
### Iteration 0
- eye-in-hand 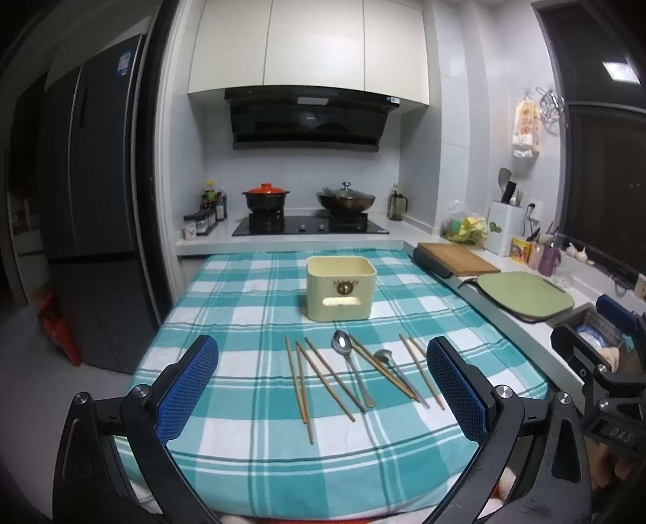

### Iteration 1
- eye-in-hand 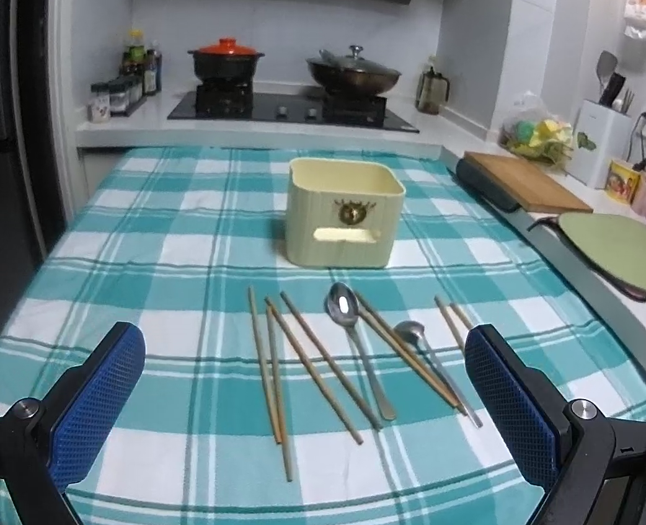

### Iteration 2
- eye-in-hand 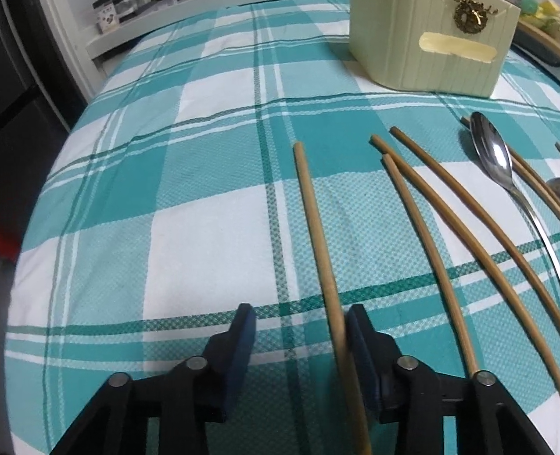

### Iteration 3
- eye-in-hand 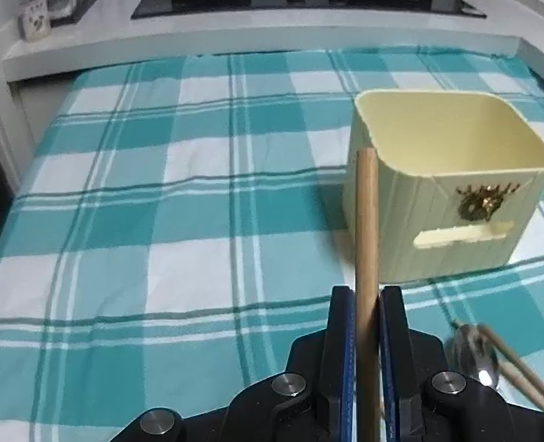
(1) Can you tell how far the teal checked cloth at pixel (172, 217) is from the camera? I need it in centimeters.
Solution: about 42.6 cm
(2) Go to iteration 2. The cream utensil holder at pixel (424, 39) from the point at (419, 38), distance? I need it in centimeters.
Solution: about 0.4 cm
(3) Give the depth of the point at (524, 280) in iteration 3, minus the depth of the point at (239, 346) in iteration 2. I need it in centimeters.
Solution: 26.5 cm
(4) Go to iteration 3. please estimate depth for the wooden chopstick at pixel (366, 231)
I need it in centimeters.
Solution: about 14.0 cm
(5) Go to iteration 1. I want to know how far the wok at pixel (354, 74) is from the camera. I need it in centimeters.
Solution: about 104.5 cm
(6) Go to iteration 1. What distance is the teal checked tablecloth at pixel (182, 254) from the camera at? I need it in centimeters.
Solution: about 54.1 cm
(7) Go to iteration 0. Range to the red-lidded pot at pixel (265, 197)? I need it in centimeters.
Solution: about 116.7 cm
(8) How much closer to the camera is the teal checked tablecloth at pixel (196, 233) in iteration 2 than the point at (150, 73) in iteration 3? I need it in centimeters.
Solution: 49.7 cm
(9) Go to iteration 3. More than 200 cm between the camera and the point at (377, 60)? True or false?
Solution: false
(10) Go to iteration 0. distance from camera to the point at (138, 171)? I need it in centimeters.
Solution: about 73.5 cm
